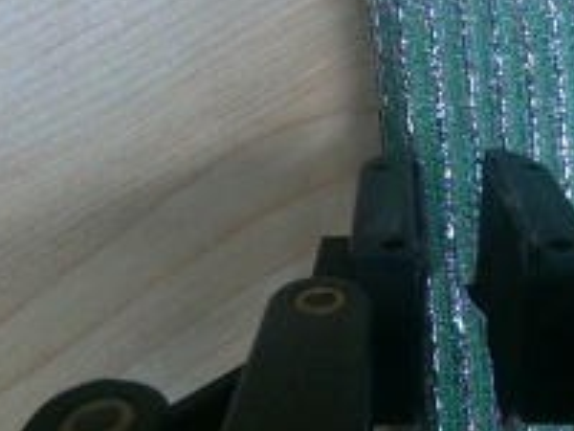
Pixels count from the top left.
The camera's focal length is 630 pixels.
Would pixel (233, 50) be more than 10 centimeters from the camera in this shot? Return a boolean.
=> True
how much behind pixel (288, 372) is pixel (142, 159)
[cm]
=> Roughly 6.8 centimeters
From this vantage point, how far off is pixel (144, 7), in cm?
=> Roughly 13.0 centimeters
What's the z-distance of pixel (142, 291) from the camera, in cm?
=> Roughly 13.4 centimeters
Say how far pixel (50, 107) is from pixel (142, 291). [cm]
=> Roughly 4.1 centimeters
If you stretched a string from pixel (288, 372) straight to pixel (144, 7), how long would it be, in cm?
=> Roughly 9.2 centimeters
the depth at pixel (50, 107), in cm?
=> Roughly 13.1 centimeters
